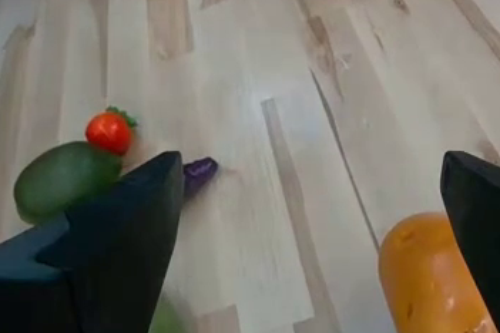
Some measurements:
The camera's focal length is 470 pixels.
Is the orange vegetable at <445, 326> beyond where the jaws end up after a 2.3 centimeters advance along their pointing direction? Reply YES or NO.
YES.
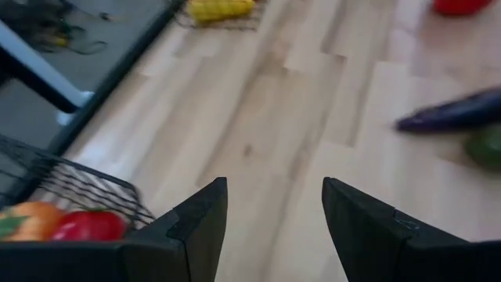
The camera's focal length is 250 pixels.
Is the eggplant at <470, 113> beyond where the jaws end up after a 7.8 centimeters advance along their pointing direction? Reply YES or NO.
YES.
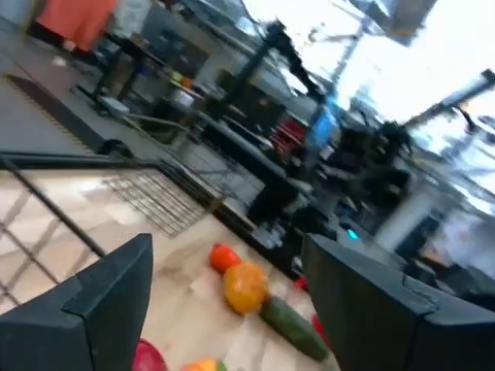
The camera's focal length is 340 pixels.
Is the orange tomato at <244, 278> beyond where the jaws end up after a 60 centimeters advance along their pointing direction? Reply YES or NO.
NO.
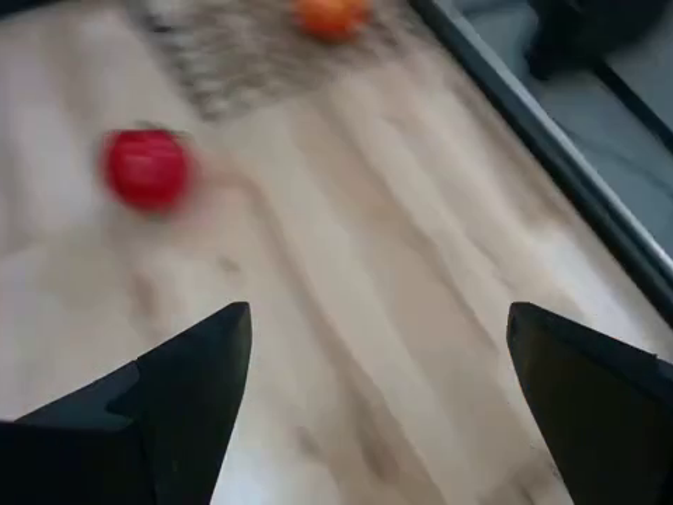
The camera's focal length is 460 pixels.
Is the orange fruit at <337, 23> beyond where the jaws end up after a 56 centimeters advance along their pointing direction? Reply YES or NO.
NO.
